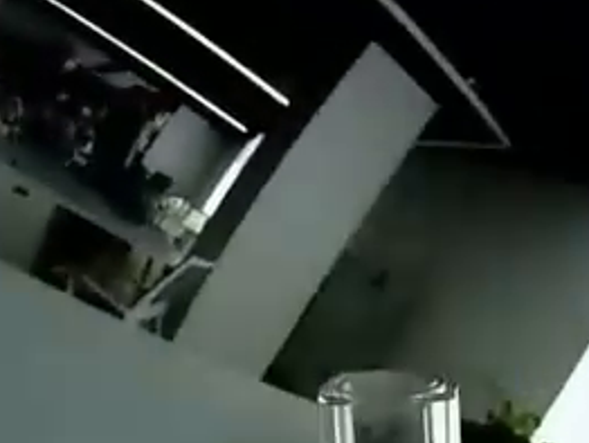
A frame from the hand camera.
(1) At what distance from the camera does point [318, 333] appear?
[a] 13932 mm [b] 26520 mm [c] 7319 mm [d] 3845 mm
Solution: d
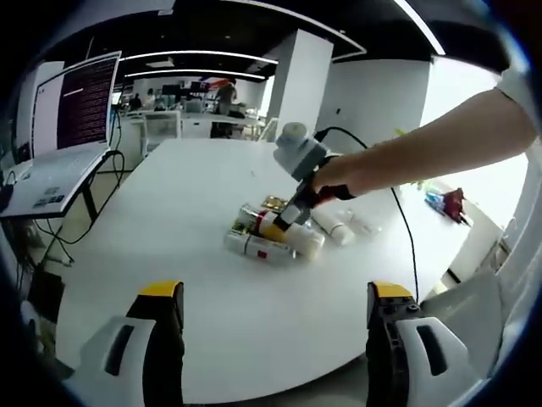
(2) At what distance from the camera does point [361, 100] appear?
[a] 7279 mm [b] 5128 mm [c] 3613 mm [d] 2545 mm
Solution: d
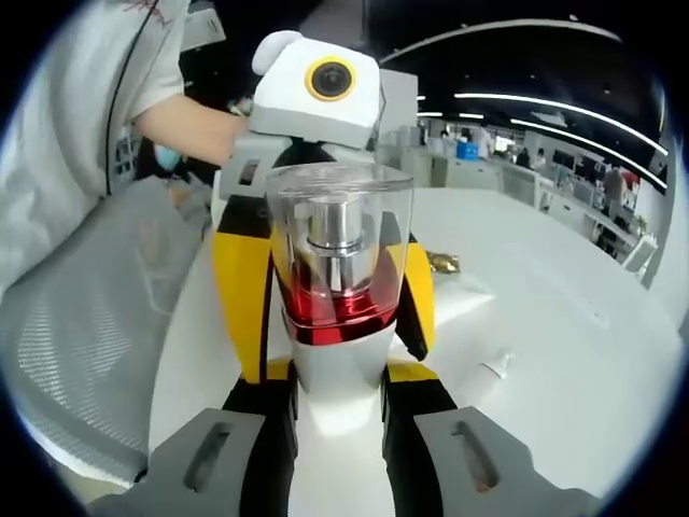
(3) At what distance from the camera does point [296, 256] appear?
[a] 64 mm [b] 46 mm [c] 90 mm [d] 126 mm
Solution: a
